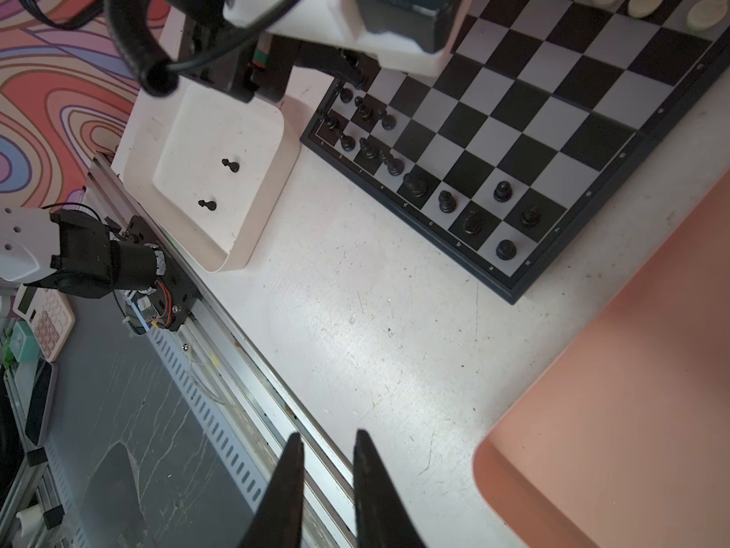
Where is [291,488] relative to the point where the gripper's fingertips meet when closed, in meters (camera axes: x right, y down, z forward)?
(-0.004, -0.004, -0.025)

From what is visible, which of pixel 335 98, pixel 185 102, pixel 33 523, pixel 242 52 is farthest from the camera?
pixel 33 523

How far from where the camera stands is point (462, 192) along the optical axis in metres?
0.254

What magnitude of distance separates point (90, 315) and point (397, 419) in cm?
56.8

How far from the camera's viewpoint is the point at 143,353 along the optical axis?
0.429 m

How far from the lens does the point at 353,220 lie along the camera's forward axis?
312mm

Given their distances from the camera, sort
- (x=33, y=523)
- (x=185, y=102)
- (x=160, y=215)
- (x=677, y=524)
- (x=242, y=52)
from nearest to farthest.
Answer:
(x=242, y=52) < (x=677, y=524) < (x=160, y=215) < (x=185, y=102) < (x=33, y=523)

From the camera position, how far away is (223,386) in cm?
36.1

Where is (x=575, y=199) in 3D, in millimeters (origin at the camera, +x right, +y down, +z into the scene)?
(139, -47, 227)

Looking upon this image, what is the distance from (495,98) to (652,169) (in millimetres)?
111

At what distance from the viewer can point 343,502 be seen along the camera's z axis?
29.5cm

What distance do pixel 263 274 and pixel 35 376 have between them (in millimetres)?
620

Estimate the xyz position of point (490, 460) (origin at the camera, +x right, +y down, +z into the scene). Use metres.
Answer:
(0.091, 0.129, 0.240)

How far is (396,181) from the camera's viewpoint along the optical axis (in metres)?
0.276

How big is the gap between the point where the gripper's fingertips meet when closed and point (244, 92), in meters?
0.142

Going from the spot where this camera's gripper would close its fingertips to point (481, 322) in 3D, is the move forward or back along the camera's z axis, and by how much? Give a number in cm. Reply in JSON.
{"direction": "forward", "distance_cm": 16.8}

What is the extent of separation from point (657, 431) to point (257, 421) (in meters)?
0.337

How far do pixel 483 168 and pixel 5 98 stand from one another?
2.290ft

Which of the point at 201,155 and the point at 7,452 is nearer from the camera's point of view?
the point at 201,155

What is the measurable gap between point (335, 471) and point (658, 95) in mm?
364

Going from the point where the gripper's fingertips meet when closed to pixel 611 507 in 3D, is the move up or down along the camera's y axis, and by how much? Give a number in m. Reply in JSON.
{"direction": "down", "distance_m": 0.092}

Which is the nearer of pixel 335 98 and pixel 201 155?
pixel 335 98

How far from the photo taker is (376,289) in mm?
298

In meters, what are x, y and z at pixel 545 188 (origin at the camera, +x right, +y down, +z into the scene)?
(0.124, -0.056, 0.234)

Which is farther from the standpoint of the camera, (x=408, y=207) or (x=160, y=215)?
(x=160, y=215)

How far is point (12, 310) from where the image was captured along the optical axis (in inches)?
22.56

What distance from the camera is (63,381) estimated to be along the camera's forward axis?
0.516m
